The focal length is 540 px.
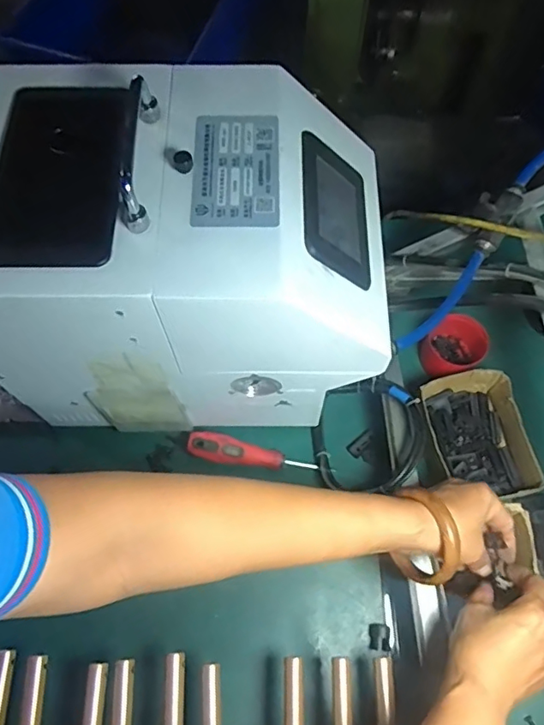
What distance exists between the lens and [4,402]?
61.1 centimetres

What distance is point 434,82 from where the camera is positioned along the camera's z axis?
91.9 centimetres

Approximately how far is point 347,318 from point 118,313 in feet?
0.54

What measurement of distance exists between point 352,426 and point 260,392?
0.15 metres

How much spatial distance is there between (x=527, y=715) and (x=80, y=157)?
2.023ft

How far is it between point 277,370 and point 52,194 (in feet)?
0.71

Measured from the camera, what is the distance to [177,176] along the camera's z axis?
1.314 feet

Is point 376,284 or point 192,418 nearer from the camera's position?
point 376,284

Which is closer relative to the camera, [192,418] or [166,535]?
[166,535]

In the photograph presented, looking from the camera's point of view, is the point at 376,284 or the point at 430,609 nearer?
the point at 376,284

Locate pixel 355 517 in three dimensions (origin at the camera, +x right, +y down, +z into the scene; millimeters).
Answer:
(61, 116, 395)

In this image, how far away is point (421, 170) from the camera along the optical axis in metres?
0.92

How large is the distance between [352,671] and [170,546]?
0.28 m

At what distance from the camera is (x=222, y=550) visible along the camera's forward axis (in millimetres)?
353

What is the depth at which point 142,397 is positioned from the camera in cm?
50.7

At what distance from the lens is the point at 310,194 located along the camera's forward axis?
16.48 inches

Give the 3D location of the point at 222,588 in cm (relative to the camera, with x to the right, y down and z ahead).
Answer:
(-5.2, 23.7, 54.9)

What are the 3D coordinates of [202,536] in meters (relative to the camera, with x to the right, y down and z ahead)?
(-0.046, 0.114, 0.345)

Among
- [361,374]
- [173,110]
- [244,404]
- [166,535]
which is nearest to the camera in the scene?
[166,535]

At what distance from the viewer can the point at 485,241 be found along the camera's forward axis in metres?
0.55

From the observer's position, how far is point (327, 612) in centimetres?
53.4

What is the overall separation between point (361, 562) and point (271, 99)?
1.457 feet

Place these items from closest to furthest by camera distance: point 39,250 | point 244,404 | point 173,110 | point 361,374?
point 39,250
point 173,110
point 361,374
point 244,404
